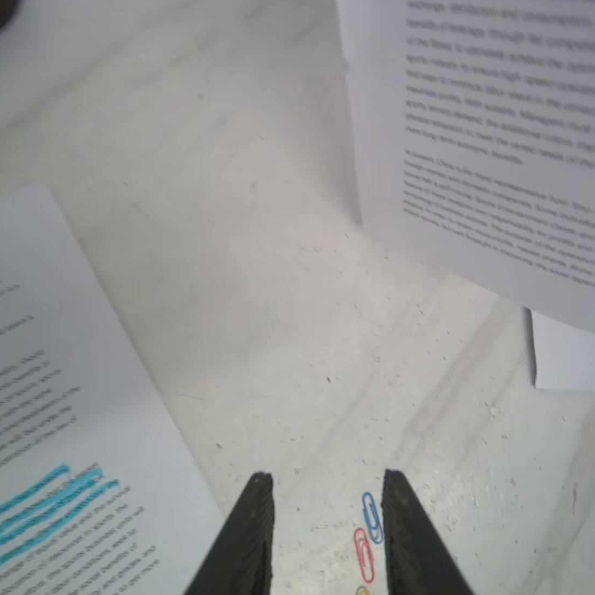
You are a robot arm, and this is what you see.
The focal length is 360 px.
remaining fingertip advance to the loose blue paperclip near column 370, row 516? The loose blue paperclip near column 370, row 516 is 8.1 cm ahead.
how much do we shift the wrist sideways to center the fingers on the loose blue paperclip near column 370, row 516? It comes to 3.2 cm right.
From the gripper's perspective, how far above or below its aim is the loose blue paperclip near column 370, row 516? Go 14.1 cm down.
